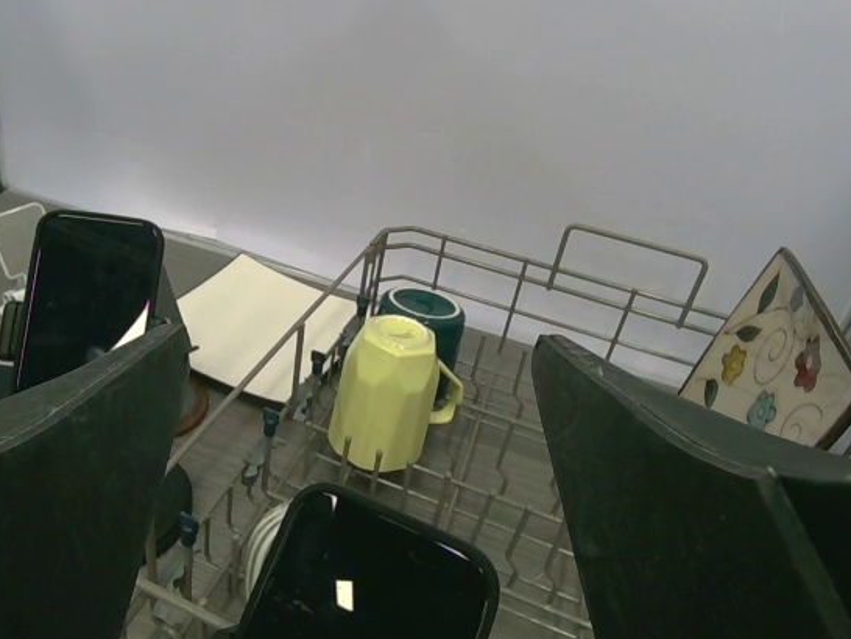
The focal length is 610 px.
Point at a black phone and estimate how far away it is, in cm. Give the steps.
Location: (357, 574)
Endpoints: (264, 565), (491, 565)
Size in the image = 491 − 264 = 227 px
Actual size ≈ 7.5 cm
Distance = focal length × actual size / size in the image = 610 × 7.5 / 227 = 20.2 cm
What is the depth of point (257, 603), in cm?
20.1
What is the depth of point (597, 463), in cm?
10.7
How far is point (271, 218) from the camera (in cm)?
86.0
